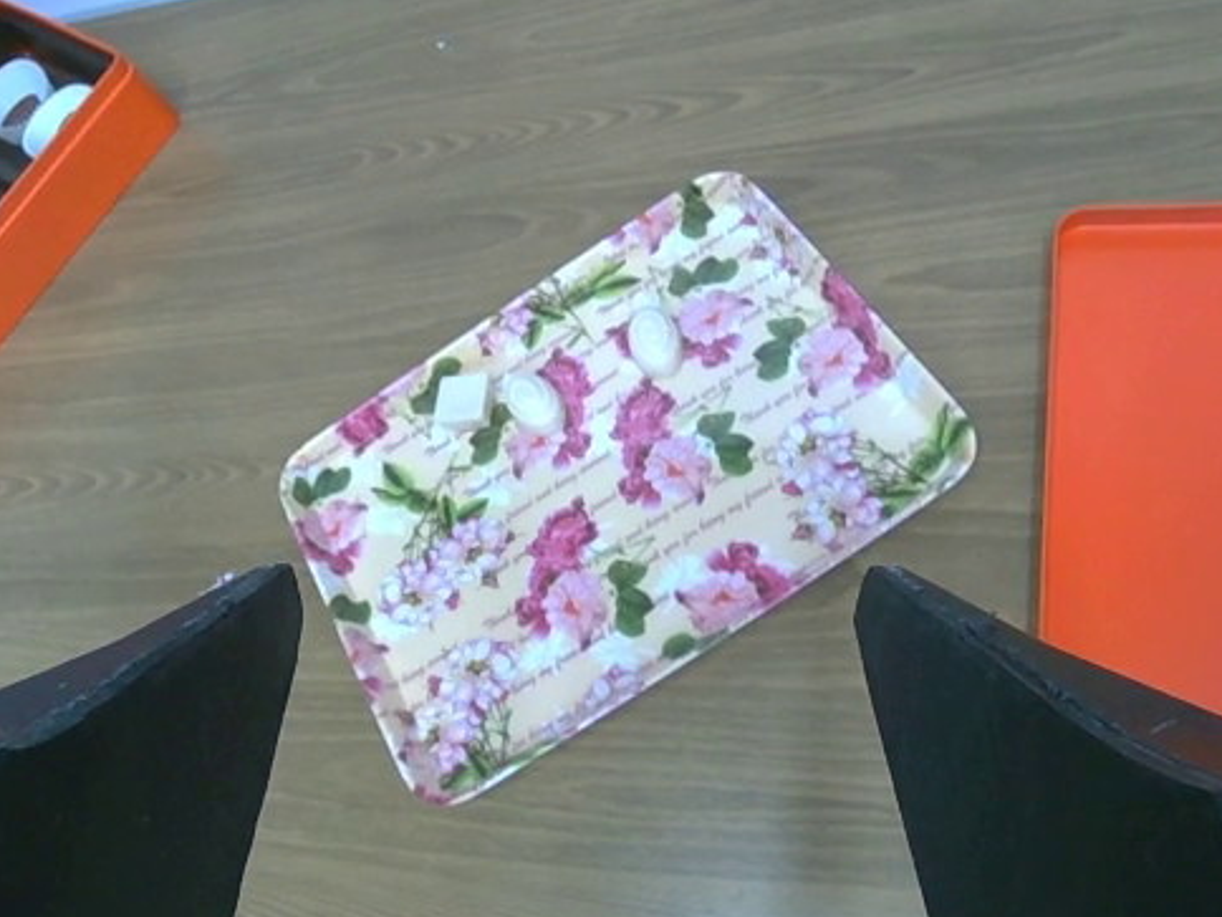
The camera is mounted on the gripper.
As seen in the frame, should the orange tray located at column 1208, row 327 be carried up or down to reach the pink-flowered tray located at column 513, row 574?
down

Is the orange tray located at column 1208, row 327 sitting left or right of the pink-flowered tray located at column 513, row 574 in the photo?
right

